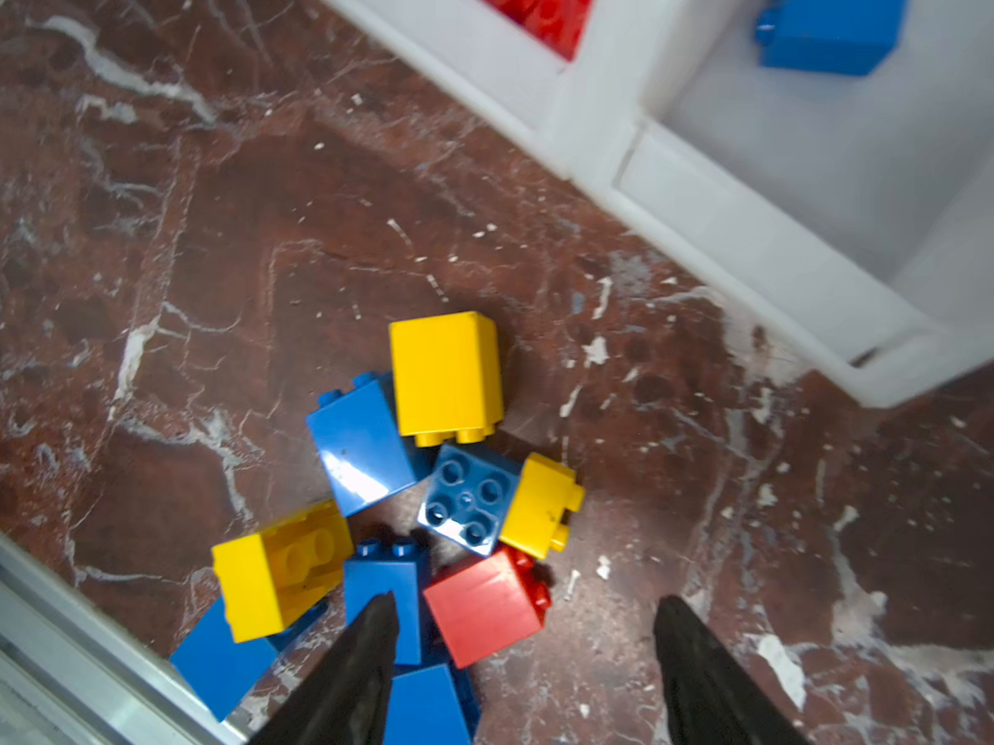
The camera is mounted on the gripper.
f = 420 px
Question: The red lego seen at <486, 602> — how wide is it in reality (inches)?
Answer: 1.7 inches.

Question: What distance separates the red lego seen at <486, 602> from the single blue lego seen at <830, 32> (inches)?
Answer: 8.7 inches.

